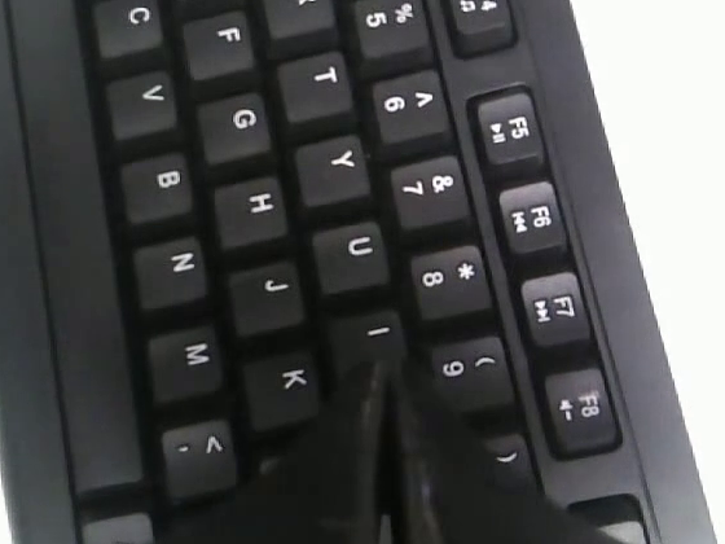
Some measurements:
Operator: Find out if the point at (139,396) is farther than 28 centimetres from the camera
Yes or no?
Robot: No.
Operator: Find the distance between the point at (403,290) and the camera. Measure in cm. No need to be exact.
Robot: 13 centimetres.
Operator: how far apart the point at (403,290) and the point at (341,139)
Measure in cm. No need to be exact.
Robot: 3 centimetres.
